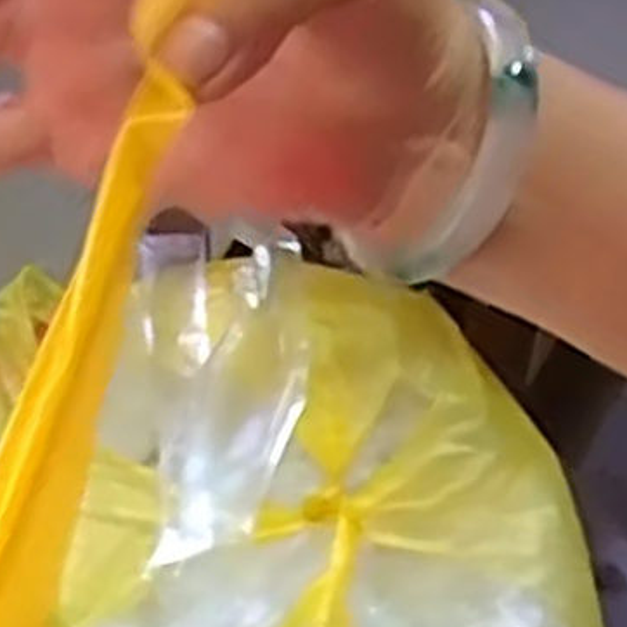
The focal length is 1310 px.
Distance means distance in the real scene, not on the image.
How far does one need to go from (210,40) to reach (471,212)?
95 millimetres

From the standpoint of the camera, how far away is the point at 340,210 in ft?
0.98

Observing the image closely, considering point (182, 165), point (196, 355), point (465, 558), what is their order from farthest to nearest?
point (196, 355) > point (465, 558) > point (182, 165)

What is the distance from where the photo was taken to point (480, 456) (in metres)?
0.62

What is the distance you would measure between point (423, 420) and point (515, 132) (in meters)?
0.37

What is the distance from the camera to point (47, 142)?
28.9cm

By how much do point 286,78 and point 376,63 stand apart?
2.0cm

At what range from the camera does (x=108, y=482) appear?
2.025ft

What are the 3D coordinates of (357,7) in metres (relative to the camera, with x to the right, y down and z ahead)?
(0.009, -0.060, 0.254)

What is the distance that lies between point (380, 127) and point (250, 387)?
0.36 m

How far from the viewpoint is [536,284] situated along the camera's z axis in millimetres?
317

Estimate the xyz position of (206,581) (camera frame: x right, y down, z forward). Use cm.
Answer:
(-4.8, 12.0, 60.0)

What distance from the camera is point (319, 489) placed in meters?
0.63

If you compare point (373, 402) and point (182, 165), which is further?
point (373, 402)

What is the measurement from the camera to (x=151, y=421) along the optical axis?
64.6cm

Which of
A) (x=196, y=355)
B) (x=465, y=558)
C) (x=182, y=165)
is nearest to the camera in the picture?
(x=182, y=165)

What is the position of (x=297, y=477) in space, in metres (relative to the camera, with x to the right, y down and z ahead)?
(-0.008, 0.082, 0.663)

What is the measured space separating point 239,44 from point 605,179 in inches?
4.35

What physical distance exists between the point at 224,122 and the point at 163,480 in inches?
14.64

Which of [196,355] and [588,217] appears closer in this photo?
[588,217]

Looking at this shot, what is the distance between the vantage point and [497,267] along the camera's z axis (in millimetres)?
314

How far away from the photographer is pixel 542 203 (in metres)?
0.31
